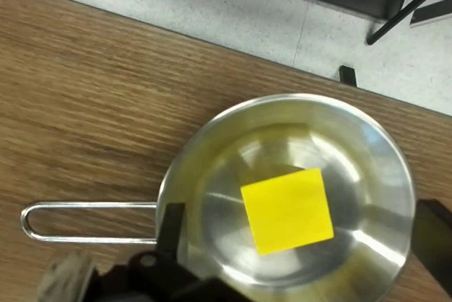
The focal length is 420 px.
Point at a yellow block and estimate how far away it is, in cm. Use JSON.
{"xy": [286, 202], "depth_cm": 20.9}
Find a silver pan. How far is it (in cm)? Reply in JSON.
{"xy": [279, 135], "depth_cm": 22.2}
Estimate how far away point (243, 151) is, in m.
0.224
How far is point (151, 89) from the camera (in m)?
0.220
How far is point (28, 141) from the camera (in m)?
0.223
